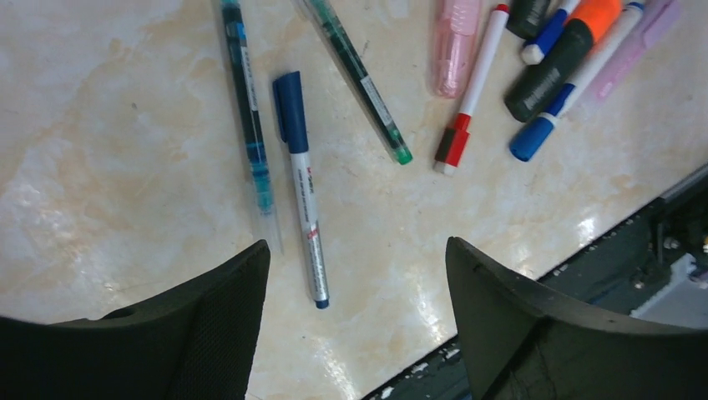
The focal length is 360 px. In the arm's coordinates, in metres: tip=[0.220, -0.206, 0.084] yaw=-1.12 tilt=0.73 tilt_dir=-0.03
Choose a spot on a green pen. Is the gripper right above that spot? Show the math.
Green pen: pixel (328, 27)
Spot straight below the gripper: (316, 209)
Offset right in the picture ≈ 0.008 m
Offset up in the picture ≈ 0.097 m
Picture right, in the arm's axes = (cos(yaw), sin(yaw)) = (cos(-1.12), sin(-1.12)) = (0.436, -0.900)
Picture up, in the arm's axes = (-sin(yaw), cos(yaw)) = (0.900, 0.436)
Move = offset right × picture right + offset up × picture up = 0.008 × (0.436, -0.900) + 0.097 × (0.900, 0.436) = (0.091, 0.035) m
Target = tip + move = (0.220, -0.206) + (0.091, 0.035) = (0.311, -0.171) m
Distance to move = √(0.091² + 0.035²) = 0.097 m
Lined up (within 0.02 m)? 0.097 ≥ 0.02, so no
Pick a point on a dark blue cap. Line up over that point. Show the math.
Dark blue cap: pixel (286, 85)
Spot straight below the gripper: (316, 209)
Offset right in the picture ≈ -0.015 m
Offset up in the picture ≈ 0.068 m
Picture right, in the arm's axes = (cos(yaw), sin(yaw)) = (cos(-1.12), sin(-1.12)) = (0.436, -0.900)
Picture up, in the arm's axes = (-sin(yaw), cos(yaw)) = (0.900, 0.436)
Move = offset right × picture right + offset up × picture up = -0.015 × (0.436, -0.900) + 0.068 × (0.900, 0.436) = (0.055, 0.043) m
Target = tip + move = (0.220, -0.206) + (0.055, 0.043) = (0.275, -0.163) m
Distance to move = √(0.055² + 0.043²) = 0.070 m
Lined up already (within 0.02 m)? 0.070 ≥ 0.02, so no
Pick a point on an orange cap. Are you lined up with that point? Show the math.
Orange cap: pixel (594, 17)
Spot straight below the gripper: (316, 209)
Offset right in the picture ≈ 0.195 m
Offset up in the picture ≈ 0.119 m
Picture right, in the arm's axes = (cos(yaw), sin(yaw)) = (cos(-1.12), sin(-1.12)) = (0.436, -0.900)
Picture up, in the arm's axes = (-sin(yaw), cos(yaw)) = (0.900, 0.436)
Move = offset right × picture right + offset up × picture up = 0.195 × (0.436, -0.900) + 0.119 × (0.900, 0.436) = (0.192, -0.124) m
Target = tip + move = (0.220, -0.206) + (0.192, -0.124) = (0.412, -0.330) m
Distance to move = √(0.192² + (-0.124)²) = 0.229 m
Lined up (within 0.02 m)? 0.229 ≥ 0.02, so no
